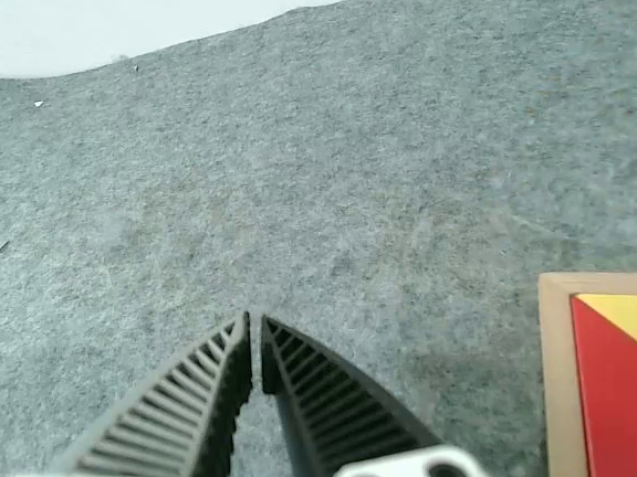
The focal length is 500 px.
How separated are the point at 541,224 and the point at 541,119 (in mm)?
61

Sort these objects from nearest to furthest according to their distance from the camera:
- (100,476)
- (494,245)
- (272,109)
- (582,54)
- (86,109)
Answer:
(100,476) → (494,245) → (582,54) → (272,109) → (86,109)

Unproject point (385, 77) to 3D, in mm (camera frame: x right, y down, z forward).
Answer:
(39, -93, 292)

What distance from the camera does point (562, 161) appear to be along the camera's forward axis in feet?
0.716

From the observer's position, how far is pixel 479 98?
25.7cm

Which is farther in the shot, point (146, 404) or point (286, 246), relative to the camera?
point (286, 246)

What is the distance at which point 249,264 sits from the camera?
0.788 feet

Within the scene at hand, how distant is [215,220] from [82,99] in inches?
8.17

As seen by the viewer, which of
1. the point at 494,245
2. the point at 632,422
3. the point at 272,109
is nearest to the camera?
the point at 632,422

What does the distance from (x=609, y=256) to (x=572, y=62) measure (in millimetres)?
115

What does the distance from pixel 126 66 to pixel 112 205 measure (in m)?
0.158

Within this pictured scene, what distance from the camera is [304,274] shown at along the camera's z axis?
0.741 ft

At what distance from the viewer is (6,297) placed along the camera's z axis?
28.4cm

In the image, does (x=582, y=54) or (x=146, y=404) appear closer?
(x=146, y=404)

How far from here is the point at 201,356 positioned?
10.7cm

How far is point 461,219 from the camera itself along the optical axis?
0.217m

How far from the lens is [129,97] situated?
372mm

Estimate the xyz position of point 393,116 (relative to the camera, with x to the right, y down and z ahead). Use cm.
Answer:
(4.0, -6.6, 27.0)

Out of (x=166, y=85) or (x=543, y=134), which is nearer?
(x=543, y=134)

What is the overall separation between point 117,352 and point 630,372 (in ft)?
0.684

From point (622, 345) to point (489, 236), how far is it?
6.2 centimetres

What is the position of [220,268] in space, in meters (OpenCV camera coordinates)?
(-0.048, 0.015, 0.245)

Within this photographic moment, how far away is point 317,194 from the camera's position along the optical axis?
0.830ft
